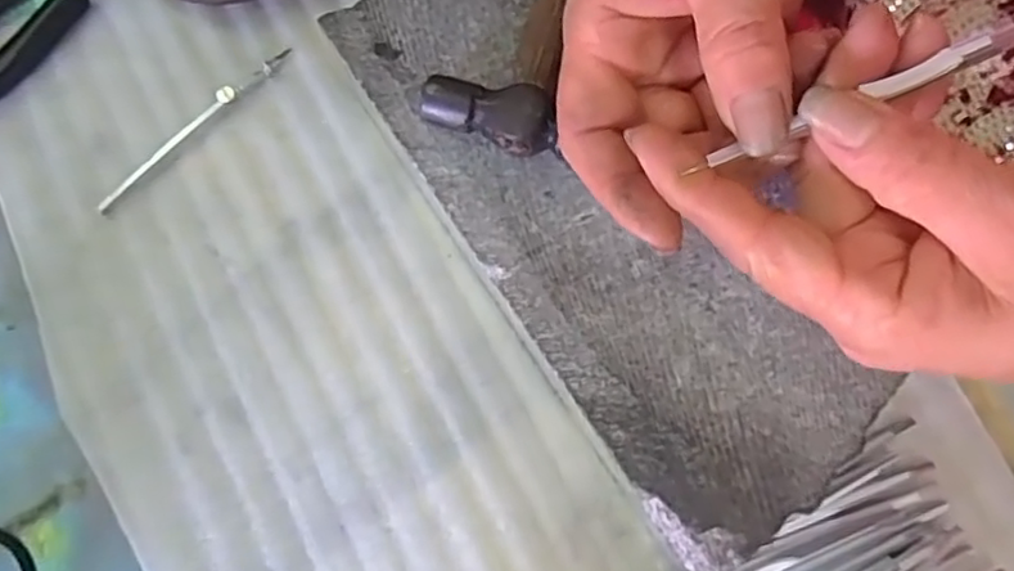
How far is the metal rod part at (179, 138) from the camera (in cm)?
34.4
